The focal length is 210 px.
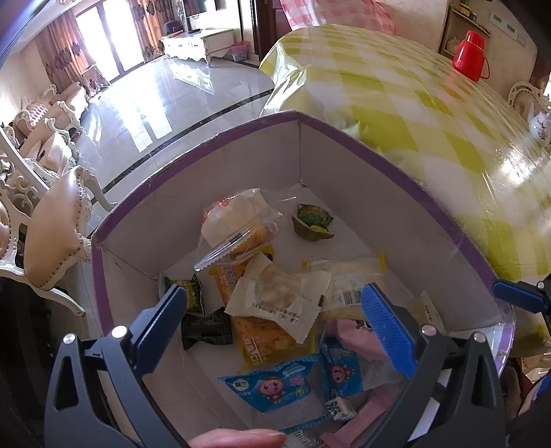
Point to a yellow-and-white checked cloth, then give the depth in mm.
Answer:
[412,103], 193 mm

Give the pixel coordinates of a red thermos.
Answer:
(469, 54)

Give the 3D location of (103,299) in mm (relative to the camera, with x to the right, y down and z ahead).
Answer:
(-135, 57, 119)

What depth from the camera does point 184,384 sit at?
5.73 inches

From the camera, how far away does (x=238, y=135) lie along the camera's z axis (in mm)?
195

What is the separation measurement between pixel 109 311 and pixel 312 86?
0.300 meters

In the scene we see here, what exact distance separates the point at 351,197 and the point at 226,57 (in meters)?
3.234

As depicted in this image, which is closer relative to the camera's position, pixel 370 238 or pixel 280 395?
pixel 280 395

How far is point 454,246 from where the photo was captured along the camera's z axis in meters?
0.129

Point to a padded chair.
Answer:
[58,227]

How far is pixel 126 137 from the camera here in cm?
154.3

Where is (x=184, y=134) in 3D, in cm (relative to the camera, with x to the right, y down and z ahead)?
(-70.8, -72.3, 144.6)

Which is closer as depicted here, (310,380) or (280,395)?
(280,395)

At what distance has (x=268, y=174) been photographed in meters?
0.250

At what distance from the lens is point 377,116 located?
17.2 centimetres

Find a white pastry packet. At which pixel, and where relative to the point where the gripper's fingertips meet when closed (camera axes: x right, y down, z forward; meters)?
[279, 299], offset (0.004, 0.026, 0.039)

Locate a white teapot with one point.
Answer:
[540, 125]

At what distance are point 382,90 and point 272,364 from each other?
327mm

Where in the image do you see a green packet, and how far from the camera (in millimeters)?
(312,220), 237 millimeters

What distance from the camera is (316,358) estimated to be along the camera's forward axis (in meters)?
0.154

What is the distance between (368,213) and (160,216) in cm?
21.5

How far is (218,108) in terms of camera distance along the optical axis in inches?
63.03
